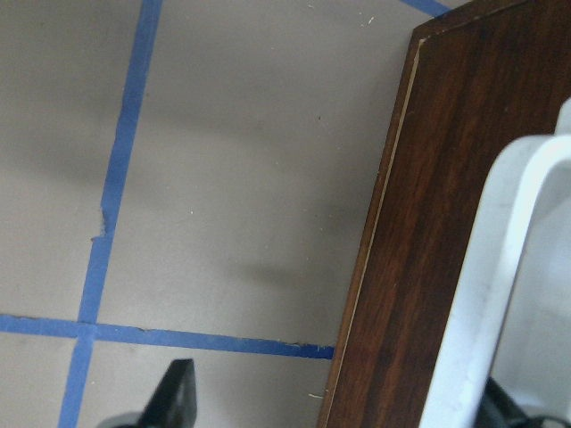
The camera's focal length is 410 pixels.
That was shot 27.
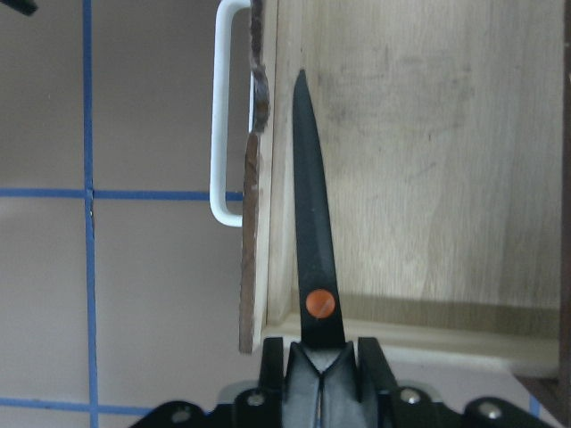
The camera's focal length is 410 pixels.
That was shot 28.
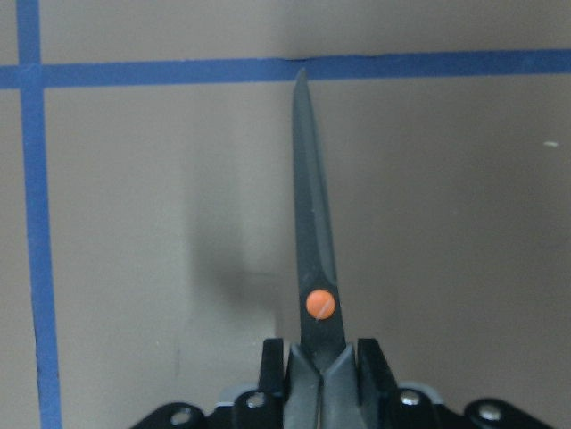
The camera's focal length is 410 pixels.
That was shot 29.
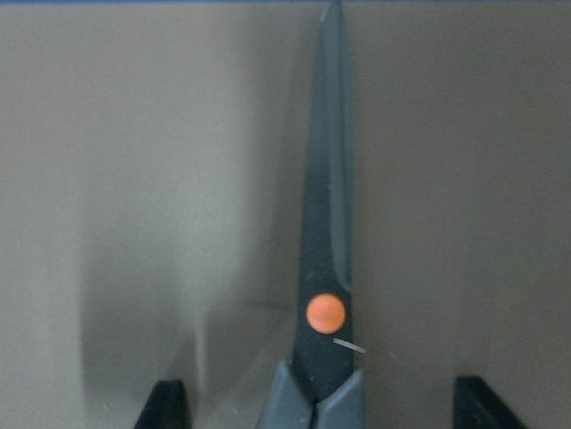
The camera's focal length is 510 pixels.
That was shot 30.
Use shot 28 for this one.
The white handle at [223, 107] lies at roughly 12 inches from the camera.
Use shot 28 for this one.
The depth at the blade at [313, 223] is 6 inches.
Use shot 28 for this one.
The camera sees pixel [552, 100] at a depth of 11 inches.
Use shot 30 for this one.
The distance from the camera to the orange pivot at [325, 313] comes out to 5 inches.
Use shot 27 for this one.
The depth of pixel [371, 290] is 10 inches.
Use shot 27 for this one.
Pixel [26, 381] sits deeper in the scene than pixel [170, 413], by 4 inches.
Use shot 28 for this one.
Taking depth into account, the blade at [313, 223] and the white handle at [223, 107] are 7 inches apart.
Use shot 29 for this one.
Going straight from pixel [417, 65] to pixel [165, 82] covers 4 inches.
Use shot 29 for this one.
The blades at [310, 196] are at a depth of 6 inches.
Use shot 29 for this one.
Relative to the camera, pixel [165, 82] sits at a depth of 7 inches.
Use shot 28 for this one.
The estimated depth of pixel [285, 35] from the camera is 11 inches.
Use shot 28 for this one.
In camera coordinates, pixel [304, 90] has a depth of 7 inches.
